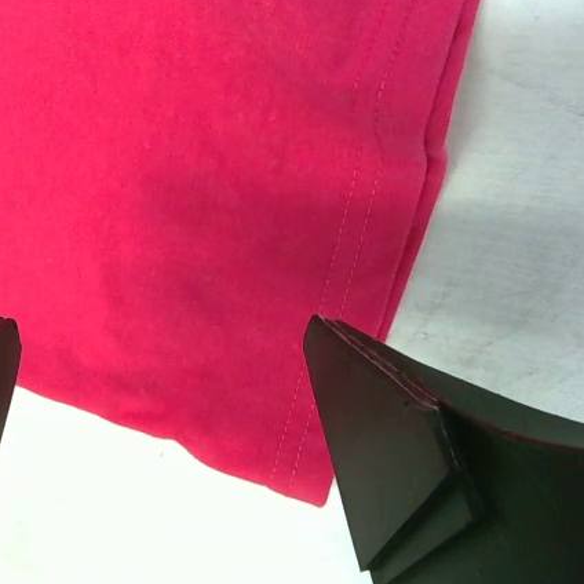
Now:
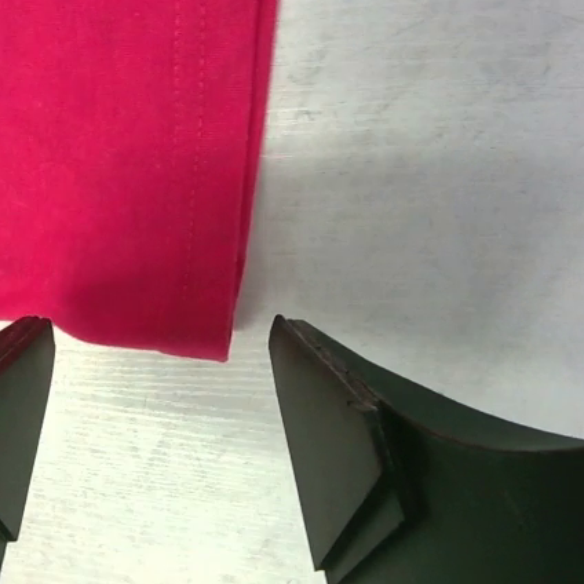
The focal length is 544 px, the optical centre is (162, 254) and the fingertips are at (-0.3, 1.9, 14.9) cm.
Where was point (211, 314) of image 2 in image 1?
[315, 459]
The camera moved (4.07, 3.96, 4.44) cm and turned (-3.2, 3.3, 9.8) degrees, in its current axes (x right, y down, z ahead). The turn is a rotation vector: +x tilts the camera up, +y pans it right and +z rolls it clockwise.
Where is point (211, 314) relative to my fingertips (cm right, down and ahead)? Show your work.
Match in image 1: (315, 459)
Lens distortion: small
With the camera's turn undone = (315, 459) rotated by (3.2, -3.3, -9.8) degrees = (308, 397)
Disparity in x = 308 - 211 = 97 px
Pixels from centre = 308 - 162 = 146 px
Depth = (focal length · move right - pixels from centre · move ahead) / disparity = (544 · 4.07 - 146 · 4.44) / 97 = (2214.08 - 648.24) / 97 = 1565.84 / 97 = 16.1 cm
Right of the camera = (x - centre x) · depth / focal length = (211 - 162) · 16.1 / 544 = 1.5 cm
Down from the camera = (y - centre y) · depth / focal length = (314 - 254) · 16.1 / 544 = 1.8 cm
Offset = (right, down, depth) - fingertips = (1.5, 1.8, 16.1) - (-0.3, 1.9, 14.9) = (1.8, -0.1, 1.2) cm
Would closing now pinch that exact spot? maybe
